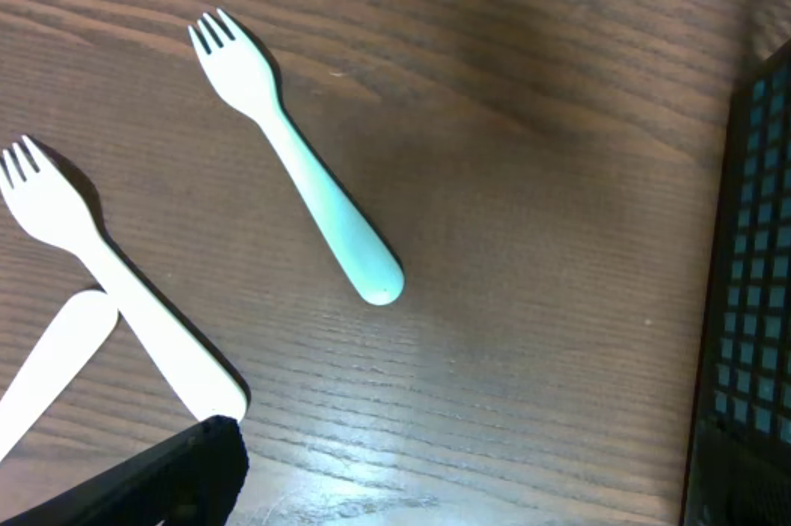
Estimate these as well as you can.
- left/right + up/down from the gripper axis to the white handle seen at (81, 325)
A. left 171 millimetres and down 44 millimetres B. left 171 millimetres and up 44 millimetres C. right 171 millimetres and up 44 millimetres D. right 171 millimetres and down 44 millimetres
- A
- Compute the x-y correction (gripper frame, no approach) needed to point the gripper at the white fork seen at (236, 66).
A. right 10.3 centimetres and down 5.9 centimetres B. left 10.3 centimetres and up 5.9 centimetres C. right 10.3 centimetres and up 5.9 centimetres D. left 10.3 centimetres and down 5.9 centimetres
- B
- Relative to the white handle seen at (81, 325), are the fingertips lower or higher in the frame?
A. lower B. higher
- A
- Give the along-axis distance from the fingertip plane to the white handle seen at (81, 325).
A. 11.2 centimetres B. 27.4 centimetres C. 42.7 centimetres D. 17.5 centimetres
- A
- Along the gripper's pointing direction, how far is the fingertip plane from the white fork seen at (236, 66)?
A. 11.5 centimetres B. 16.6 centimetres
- B
